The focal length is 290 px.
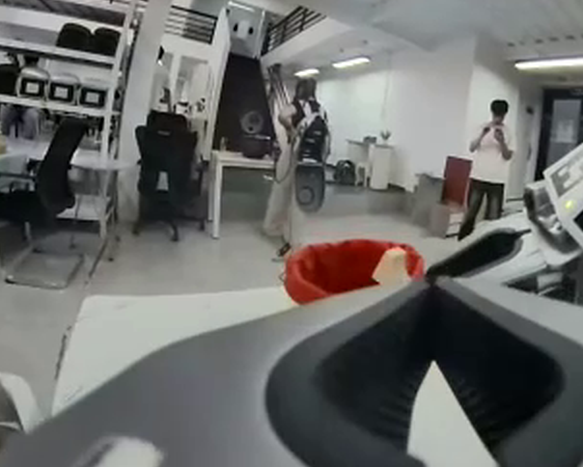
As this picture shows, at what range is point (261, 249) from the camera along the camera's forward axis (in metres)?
2.940

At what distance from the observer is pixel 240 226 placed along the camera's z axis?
134.94 inches

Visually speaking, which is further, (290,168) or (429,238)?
(429,238)

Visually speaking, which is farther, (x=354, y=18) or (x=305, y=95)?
(x=354, y=18)

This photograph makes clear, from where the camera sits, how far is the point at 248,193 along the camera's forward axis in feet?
12.622

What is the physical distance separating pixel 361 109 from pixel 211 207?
3.328m

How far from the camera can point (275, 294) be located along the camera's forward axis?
2.344 ft

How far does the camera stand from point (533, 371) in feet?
0.199

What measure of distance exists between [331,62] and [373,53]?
1.020m

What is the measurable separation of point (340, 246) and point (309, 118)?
7.312 ft

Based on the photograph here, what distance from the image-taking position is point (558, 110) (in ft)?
10.213

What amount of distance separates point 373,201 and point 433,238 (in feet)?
3.826

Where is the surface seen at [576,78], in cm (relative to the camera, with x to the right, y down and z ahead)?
(436.0, -225.5, 258.3)

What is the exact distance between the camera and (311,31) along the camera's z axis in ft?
14.484

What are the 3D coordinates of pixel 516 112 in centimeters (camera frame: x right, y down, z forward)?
(343.6, -176.5, 331.7)

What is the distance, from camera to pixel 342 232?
352.4 centimetres

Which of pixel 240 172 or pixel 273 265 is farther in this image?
pixel 240 172

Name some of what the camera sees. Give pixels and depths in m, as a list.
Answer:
- container (340, 269): 0.490 m
